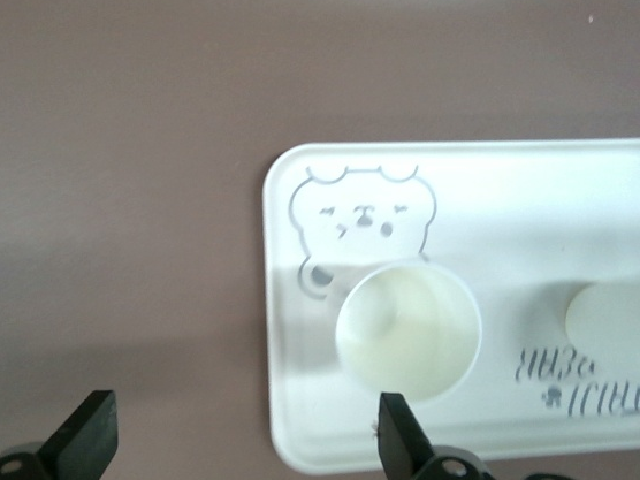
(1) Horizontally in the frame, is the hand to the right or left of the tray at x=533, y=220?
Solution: left
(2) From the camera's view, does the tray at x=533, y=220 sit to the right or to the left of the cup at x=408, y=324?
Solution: right
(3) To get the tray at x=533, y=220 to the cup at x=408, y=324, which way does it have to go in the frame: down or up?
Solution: down
